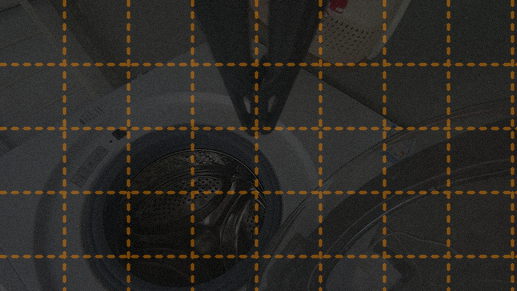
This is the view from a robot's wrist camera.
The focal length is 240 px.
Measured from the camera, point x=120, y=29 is 50.4 inches away.
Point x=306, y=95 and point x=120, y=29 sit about 48.1 inches from each other.
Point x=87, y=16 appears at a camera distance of 56.8 inches.
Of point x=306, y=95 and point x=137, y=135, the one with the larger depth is point x=306, y=95.
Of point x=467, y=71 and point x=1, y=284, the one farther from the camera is point x=467, y=71.
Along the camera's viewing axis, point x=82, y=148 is 18.1 inches out.
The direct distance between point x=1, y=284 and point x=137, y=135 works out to 12.4 inches.
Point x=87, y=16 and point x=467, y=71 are 75.0 inches apart.
